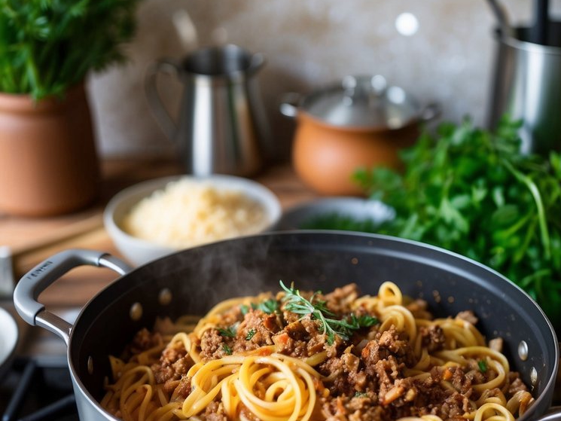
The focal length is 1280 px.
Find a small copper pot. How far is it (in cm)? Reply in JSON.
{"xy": [352, 131], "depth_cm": 105.7}
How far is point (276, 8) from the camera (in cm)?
112.4
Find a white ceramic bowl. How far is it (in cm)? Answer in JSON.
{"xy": [160, 248], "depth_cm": 97.6}
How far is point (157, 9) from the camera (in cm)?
112.7
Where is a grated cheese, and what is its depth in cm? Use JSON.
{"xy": [192, 215], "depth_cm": 100.7}
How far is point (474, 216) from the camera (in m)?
0.946
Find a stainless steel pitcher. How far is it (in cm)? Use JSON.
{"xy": [213, 110], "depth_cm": 107.9}
